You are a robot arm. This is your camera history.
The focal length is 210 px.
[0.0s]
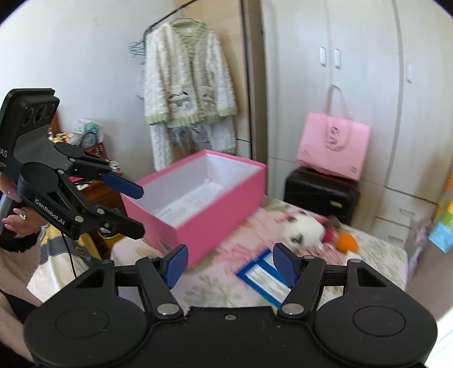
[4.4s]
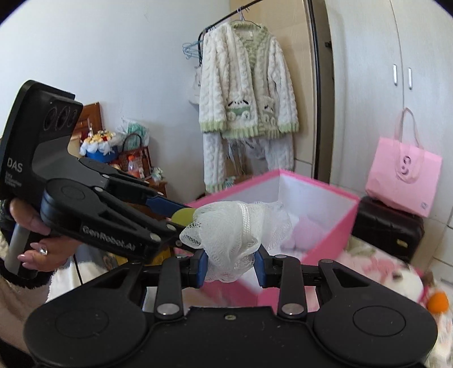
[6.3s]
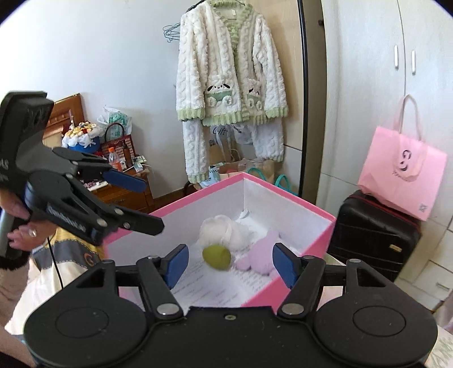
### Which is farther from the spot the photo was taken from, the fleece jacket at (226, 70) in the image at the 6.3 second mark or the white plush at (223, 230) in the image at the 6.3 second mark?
the fleece jacket

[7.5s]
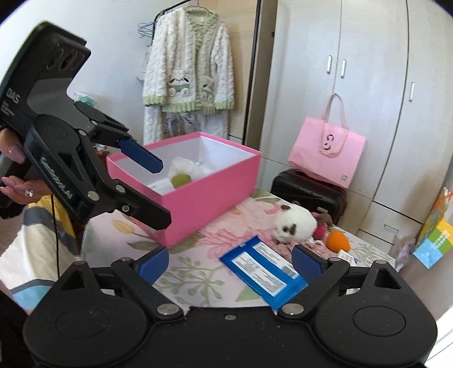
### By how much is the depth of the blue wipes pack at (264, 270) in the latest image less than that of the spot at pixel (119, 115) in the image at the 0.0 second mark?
106.1 cm

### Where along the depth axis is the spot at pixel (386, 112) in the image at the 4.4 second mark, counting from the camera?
approx. 67.7 cm

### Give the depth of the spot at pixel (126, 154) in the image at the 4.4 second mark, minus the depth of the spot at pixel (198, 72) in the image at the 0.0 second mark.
18.1 cm

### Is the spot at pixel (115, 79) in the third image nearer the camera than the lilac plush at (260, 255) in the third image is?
nope

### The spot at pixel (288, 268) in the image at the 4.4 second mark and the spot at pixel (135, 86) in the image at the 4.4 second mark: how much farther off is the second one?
approx. 109.5 cm

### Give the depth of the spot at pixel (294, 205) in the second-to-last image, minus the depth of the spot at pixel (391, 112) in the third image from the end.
-32.0 cm

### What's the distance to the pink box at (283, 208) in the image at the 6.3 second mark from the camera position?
approx. 35.9 cm

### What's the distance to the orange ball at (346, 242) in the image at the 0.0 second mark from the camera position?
approx. 37.4 cm

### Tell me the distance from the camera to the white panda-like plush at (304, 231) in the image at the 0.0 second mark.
approx. 36.9 cm

